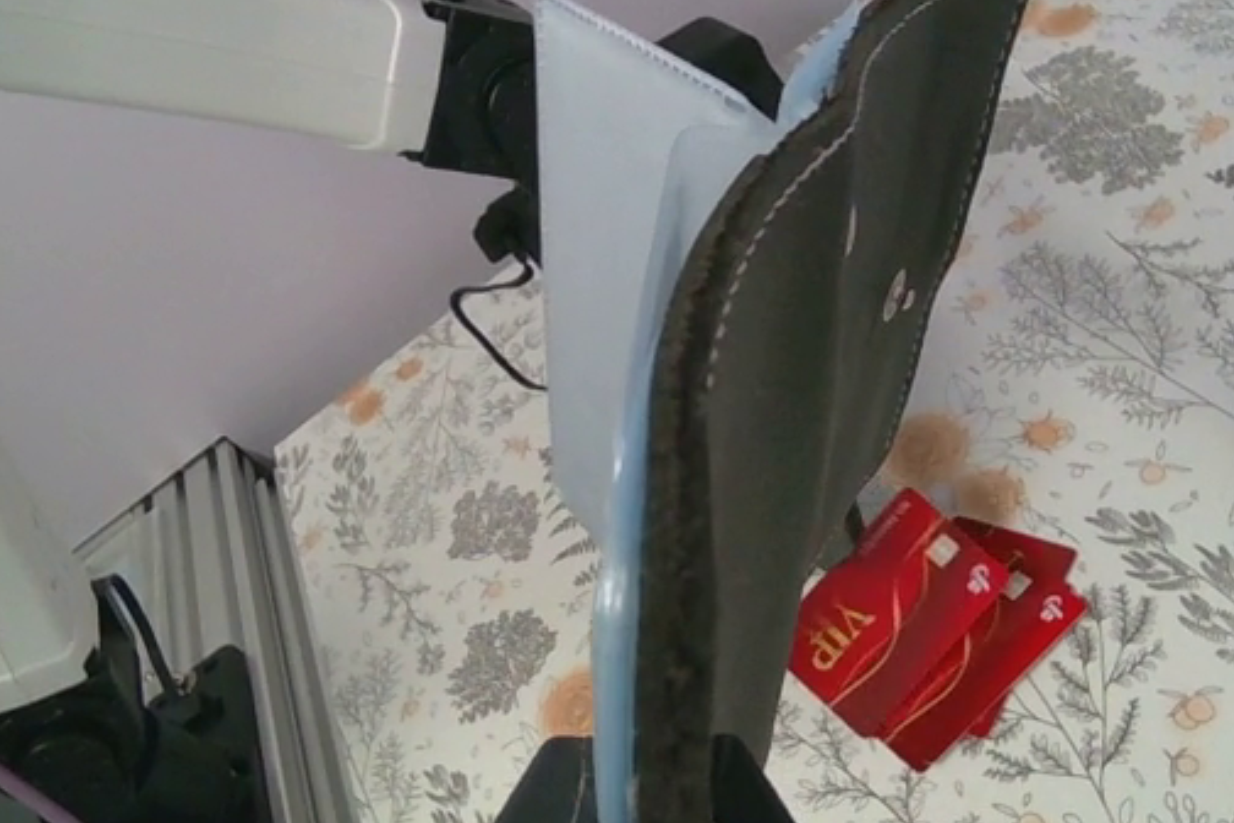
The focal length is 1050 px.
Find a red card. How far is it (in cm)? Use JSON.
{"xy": [894, 603], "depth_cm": 40.7}
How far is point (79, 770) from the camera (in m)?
0.449
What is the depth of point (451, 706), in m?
0.518
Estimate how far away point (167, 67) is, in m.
0.335
